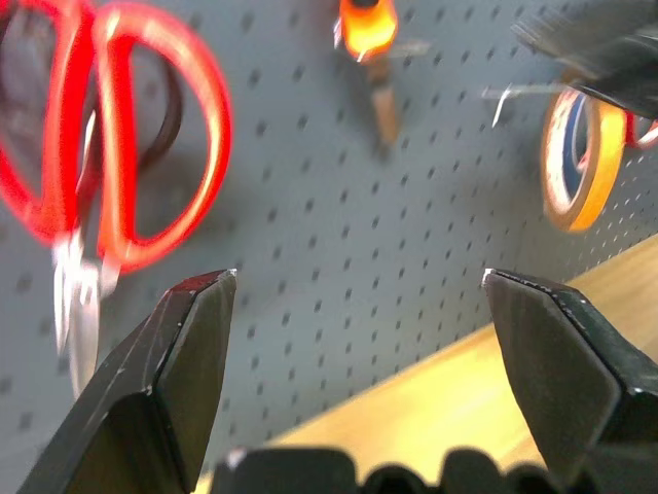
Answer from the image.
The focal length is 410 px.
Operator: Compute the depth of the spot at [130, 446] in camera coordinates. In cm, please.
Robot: about 6 cm
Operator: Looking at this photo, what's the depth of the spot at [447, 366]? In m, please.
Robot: about 0.35 m
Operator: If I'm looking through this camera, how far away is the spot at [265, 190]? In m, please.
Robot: about 0.22 m
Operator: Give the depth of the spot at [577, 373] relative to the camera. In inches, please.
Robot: about 3 in
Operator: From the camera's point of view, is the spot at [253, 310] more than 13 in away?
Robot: no
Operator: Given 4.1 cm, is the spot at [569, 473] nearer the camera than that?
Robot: no
